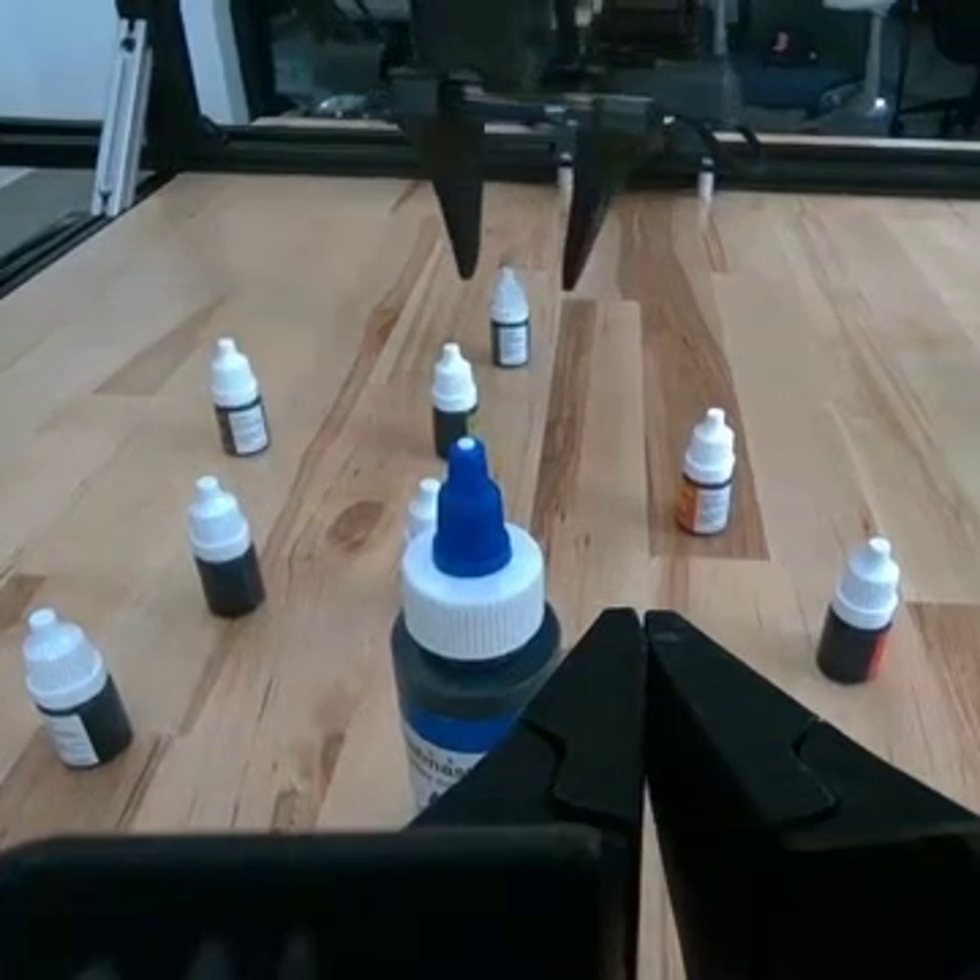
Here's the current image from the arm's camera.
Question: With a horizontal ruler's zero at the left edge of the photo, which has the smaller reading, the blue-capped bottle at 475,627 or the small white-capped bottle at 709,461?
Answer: The blue-capped bottle.

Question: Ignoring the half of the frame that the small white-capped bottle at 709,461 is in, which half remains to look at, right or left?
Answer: Left.

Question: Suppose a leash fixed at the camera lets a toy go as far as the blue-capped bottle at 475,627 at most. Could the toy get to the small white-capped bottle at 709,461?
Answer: No.

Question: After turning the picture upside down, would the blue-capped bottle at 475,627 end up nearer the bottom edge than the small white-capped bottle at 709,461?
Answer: No.

